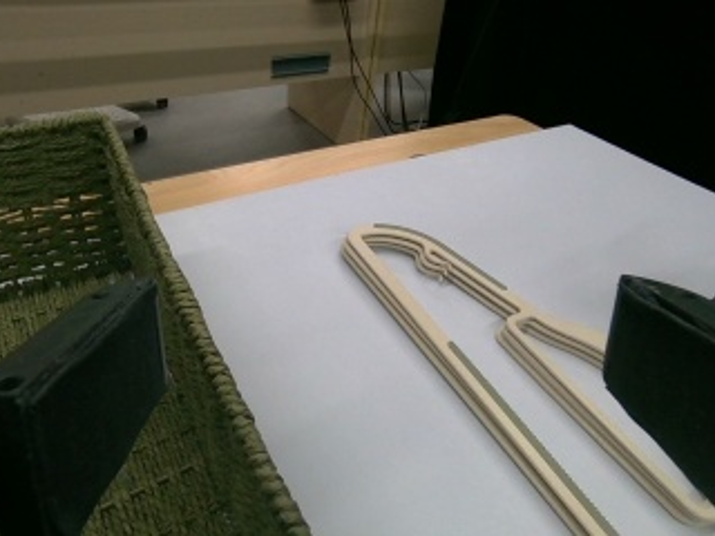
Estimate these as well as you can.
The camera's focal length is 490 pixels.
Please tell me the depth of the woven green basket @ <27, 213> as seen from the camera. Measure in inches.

It's roughly 11.9 inches from the lens.

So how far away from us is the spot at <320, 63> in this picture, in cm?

That's 158.4 centimetres.

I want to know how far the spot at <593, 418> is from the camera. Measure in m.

Roughly 0.304 metres from the viewpoint.

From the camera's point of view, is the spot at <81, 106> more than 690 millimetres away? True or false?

true

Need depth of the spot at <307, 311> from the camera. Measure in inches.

13.8 inches from the camera.

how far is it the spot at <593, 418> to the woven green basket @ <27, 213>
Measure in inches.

About 15.0 inches.

